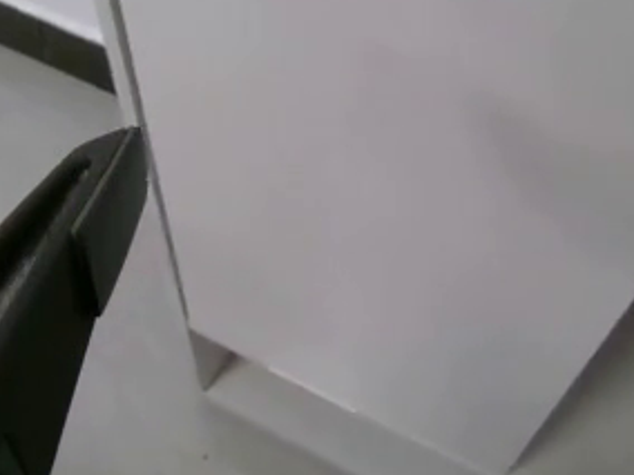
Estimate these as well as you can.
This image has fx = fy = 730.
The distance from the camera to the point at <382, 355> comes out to four hundred eighty millimetres.
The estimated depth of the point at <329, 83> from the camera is three hundred fifteen millimetres.
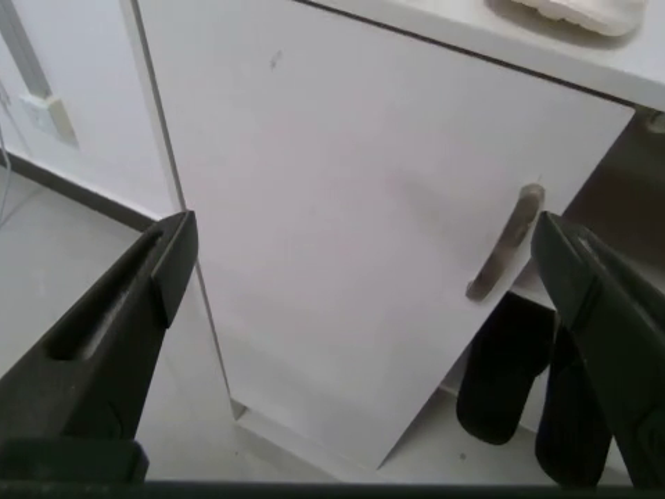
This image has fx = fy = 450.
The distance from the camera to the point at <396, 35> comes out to two hundred fifteen millimetres.
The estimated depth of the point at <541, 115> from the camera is two hundred fourteen millimetres.
